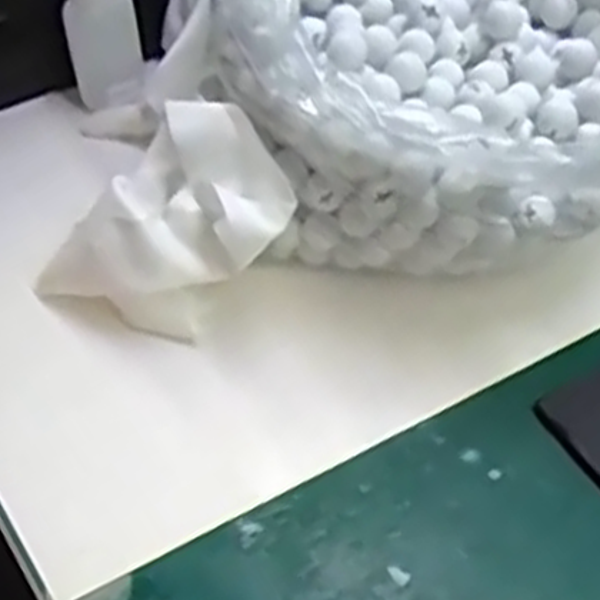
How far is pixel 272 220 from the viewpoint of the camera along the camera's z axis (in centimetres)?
42.9

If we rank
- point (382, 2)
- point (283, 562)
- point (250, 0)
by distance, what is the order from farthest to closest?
point (382, 2) > point (250, 0) > point (283, 562)

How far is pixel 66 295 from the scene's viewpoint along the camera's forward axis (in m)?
0.455

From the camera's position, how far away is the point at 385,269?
0.465 meters

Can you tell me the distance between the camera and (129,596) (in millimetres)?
363

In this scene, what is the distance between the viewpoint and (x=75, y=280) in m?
0.449

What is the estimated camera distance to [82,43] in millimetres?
534

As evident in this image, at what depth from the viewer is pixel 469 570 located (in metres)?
0.367

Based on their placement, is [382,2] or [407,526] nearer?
[407,526]

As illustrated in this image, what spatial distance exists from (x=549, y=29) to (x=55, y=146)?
243 millimetres

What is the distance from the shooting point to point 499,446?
1.334 feet

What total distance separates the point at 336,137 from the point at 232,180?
1.82 inches

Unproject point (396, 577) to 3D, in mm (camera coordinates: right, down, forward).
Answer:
(34, 99, 366)

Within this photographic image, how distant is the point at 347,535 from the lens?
381 mm

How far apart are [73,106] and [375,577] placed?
29.8 centimetres

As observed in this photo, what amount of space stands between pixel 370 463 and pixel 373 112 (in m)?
0.130

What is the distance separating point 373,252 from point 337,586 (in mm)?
148

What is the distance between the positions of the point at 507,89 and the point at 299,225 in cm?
10.3

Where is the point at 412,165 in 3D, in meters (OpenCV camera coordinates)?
(0.043, -0.050, 0.408)

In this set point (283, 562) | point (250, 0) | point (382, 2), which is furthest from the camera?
point (382, 2)

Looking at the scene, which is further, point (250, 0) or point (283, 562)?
point (250, 0)

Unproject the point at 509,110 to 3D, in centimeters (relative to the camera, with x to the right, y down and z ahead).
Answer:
(8.5, -7.5, 43.5)
